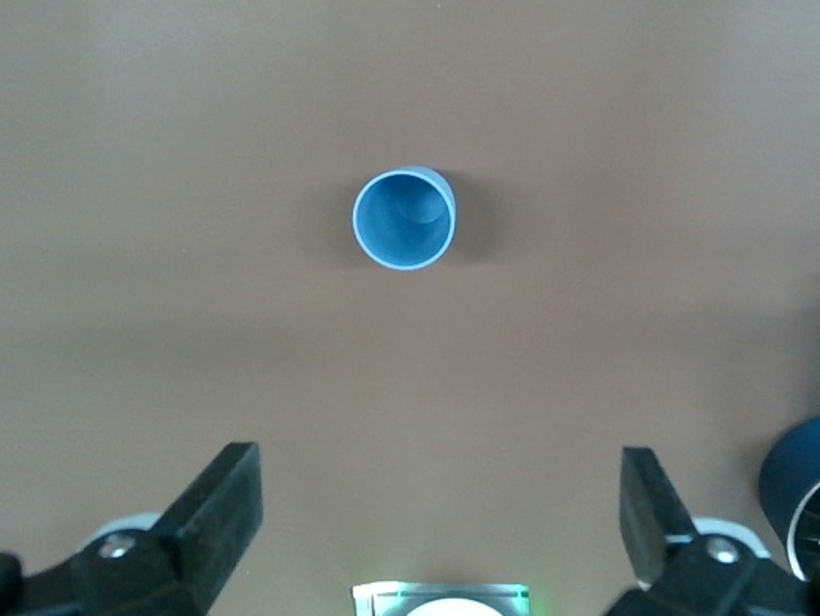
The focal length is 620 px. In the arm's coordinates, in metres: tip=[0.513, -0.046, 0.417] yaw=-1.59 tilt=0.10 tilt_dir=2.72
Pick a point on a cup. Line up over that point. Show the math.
Cup: at (404, 211)
Spot straight below the gripper: (488, 207)
Error right in the image ≈ -0.079 m
Error up in the image ≈ -0.003 m
Image right, in the arm's axes = (cos(yaw), sin(yaw)) = (cos(-1.59), sin(-1.59)) = (-0.019, -1.000)
Image up, in the arm's axes = (-sin(yaw), cos(yaw)) = (1.000, -0.019)
Move = error right · image right + error up · image up = -0.079 · (-0.019, -1.000) + (-0.003) · (1.000, -0.019) = (-0.001, 0.079) m
New position = tip + move = (0.513, -0.046) + (-0.001, 0.079) = (0.512, 0.033) m
Length of the move = √((-0.001)² + 0.079²) = 0.079 m
Lined up before the move (within 0.02 m)? 0.079 ≥ 0.02, so no
